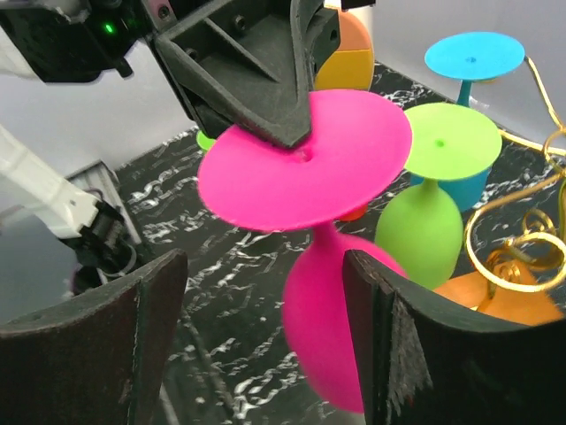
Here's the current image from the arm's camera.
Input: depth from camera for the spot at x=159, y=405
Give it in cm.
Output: About 47.9cm.
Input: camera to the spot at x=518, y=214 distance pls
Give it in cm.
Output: About 57.6cm from the camera.
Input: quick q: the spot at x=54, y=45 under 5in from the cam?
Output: no
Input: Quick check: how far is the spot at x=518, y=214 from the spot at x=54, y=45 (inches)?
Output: It comes to 25.9in.
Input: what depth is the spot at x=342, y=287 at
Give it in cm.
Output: 16.4cm from the camera.
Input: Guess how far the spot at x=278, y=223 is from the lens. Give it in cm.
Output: Looks like 10.1cm.
